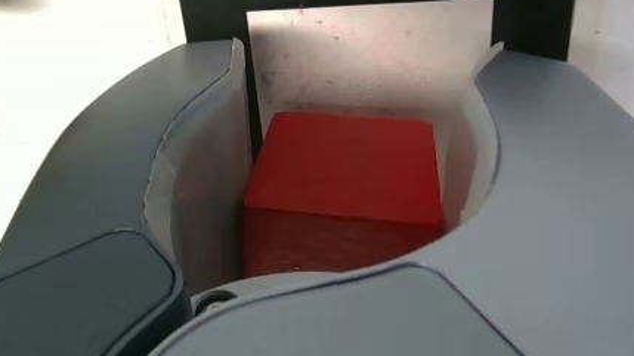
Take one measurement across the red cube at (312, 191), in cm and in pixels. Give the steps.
Real span ≈ 3.9 cm
Endpoints: (245, 195), (437, 185)
Span in pixels = sqrt((437 - 245)^2 + (195 - 185)^2) = 192 px
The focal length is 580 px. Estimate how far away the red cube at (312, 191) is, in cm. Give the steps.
Depth = focal length * real span / span in pixels = 580 * 3.9 / 192 = 11.8 cm
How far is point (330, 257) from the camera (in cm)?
11.7
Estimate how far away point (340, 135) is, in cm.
13.3
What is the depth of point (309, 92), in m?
0.16
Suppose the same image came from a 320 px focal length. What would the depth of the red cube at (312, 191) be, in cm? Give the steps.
Depth = focal length * real span / span in pixels = 320 * 3.9 / 192 = 6.5 cm
